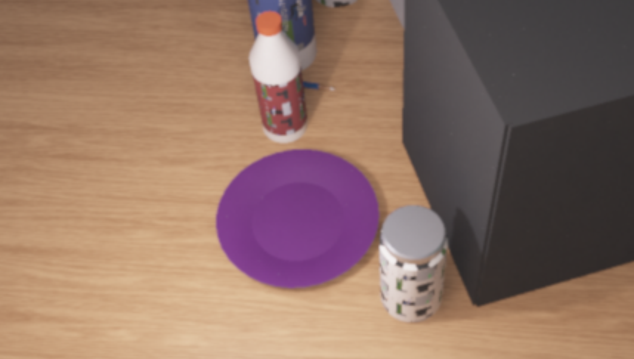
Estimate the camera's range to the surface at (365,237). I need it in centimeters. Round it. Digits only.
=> 102
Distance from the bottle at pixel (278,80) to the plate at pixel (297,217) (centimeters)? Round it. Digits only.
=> 18
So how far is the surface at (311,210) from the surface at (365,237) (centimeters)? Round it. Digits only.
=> 8
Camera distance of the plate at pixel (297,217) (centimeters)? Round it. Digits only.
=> 105
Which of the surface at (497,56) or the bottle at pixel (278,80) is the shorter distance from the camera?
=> surface at (497,56)
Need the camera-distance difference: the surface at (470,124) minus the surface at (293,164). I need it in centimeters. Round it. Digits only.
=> -30
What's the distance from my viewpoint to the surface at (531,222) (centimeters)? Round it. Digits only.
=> 84
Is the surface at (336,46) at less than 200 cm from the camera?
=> yes
